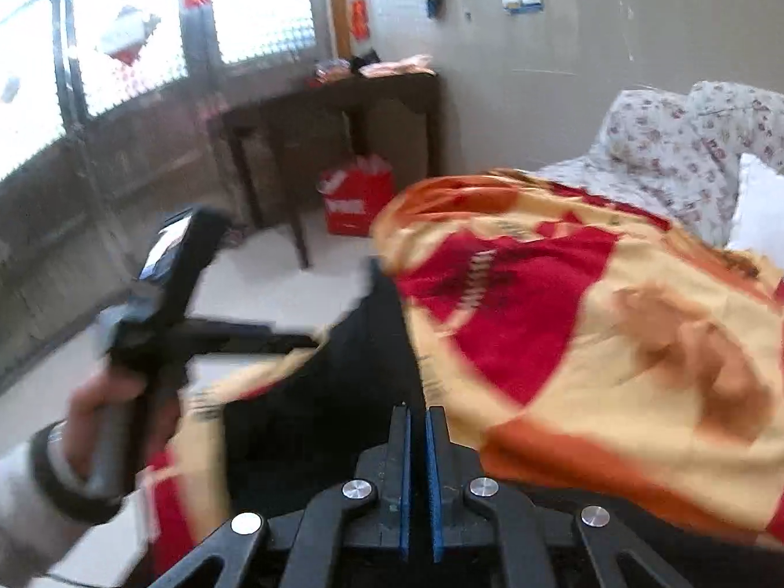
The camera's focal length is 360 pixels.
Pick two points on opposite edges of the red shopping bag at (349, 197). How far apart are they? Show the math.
Physical size ≈ 34.9 cm
Opposite edges: (323, 200), (394, 192)
Apparent size = √((394 - 323)² + (200 - 192)²) = 71 px
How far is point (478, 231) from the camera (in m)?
0.490
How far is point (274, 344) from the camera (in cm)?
23.4
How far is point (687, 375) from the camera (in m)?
0.224
